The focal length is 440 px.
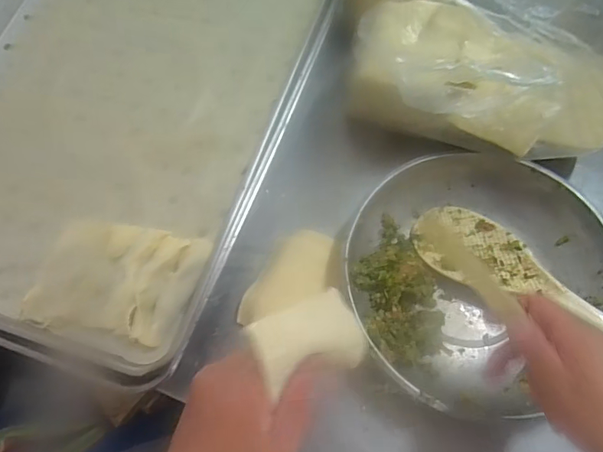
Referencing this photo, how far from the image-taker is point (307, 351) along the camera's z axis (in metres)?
0.237

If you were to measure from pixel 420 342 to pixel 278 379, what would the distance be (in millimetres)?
217

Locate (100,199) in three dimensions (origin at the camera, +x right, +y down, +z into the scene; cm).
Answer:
(-21.4, -2.8, 47.5)

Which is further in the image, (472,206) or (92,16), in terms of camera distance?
(92,16)

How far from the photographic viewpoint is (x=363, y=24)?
450mm

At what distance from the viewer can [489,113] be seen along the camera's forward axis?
394mm

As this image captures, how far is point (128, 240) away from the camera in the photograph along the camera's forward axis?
426mm

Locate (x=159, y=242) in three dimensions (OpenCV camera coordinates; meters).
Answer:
(-0.136, 0.016, 0.425)

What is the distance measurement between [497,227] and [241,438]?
327 millimetres

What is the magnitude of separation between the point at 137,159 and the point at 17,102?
0.618 ft

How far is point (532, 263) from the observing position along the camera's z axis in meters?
0.403

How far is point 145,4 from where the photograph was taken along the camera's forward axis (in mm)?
586

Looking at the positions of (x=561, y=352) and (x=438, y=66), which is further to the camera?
(x=438, y=66)

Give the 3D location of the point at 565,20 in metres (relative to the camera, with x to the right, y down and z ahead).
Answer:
(0.252, -0.196, 0.412)

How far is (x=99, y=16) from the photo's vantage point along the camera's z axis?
0.584 m

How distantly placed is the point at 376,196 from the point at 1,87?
0.481 m

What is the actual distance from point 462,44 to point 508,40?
0.042 meters

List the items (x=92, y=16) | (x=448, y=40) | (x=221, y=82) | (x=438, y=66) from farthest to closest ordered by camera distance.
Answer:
1. (x=92, y=16)
2. (x=221, y=82)
3. (x=448, y=40)
4. (x=438, y=66)

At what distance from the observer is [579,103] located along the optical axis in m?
0.399

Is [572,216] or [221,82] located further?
[221,82]

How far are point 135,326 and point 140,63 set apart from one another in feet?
1.103

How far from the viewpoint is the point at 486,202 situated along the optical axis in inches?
18.20

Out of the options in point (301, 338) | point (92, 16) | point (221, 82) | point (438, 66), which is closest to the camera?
point (301, 338)
